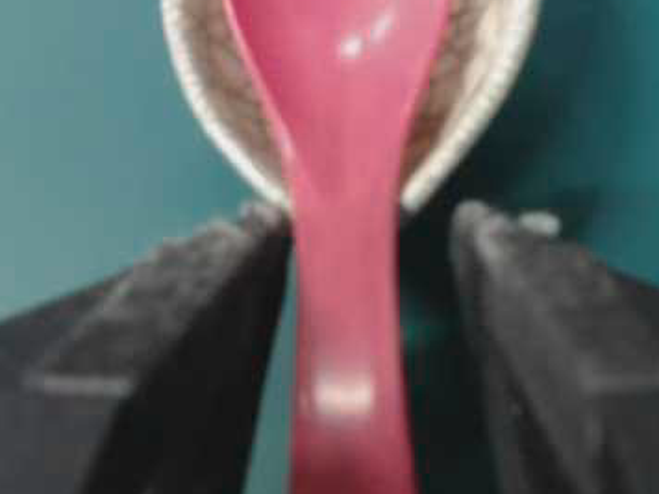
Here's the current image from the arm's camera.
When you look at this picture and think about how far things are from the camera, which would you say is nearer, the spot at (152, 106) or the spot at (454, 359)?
The spot at (454, 359).
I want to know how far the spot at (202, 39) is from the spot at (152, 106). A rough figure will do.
3 cm.
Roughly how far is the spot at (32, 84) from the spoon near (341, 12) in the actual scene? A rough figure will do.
7 cm.
